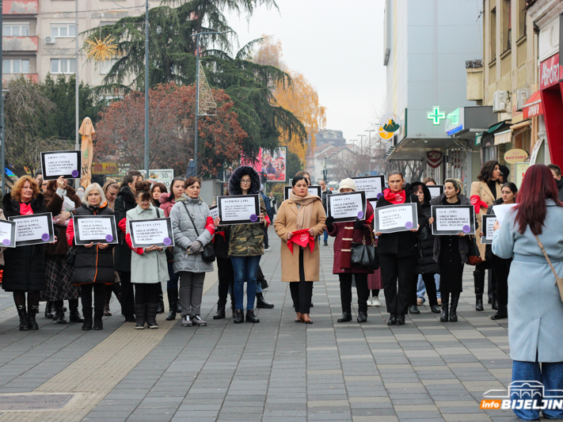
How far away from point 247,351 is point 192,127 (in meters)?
35.0

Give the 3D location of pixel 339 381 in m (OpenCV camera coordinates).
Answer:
(0.50, 1.46, 6.68)

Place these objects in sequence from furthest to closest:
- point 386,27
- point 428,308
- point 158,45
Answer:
1. point 386,27
2. point 158,45
3. point 428,308

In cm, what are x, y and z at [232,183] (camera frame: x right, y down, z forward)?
(-64, -36, 1018)

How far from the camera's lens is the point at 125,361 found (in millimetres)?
7704

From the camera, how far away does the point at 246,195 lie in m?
9.94

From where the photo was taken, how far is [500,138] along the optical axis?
2164 centimetres

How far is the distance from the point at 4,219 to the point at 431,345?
5186 mm

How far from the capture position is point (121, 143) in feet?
131

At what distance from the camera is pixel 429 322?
9.92 meters

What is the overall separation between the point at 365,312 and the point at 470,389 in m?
3.87

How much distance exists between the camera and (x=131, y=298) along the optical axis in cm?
1040

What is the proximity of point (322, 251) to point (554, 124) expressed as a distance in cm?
960

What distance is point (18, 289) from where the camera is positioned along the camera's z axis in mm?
9384

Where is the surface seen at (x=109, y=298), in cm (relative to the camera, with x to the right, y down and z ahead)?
(-254, 129, 1150)

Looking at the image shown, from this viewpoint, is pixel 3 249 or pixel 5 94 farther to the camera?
pixel 5 94

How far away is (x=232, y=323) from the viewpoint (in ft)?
33.3

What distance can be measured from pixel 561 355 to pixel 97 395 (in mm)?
3562

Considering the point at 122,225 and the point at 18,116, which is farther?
the point at 18,116

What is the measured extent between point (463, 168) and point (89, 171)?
18.4m

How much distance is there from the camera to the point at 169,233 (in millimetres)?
9612

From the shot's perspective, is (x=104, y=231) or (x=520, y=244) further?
(x=104, y=231)

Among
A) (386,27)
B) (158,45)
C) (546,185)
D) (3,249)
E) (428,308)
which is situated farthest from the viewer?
(386,27)
